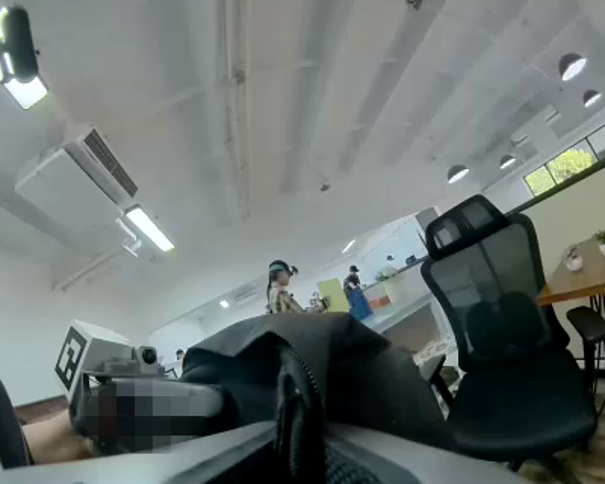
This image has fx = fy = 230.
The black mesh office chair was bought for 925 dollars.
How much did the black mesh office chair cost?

The black mesh office chair cost 925 dollars.

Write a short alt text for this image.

A tilted wide-angle view of an office-like room with a black mesh chair and people in the distance.

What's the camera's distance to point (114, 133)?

About 184cm.

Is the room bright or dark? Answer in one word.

Bright

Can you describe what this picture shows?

It is a tilted, low view of a bright indoor room with a white ceiling, a black mesh office chair on the right, dark fabric in the foreground and a few people in the background.

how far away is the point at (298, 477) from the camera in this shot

About 7cm.

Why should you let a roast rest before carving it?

Resting lets the juices settle back into the meat so that fewer run out when it is cut.

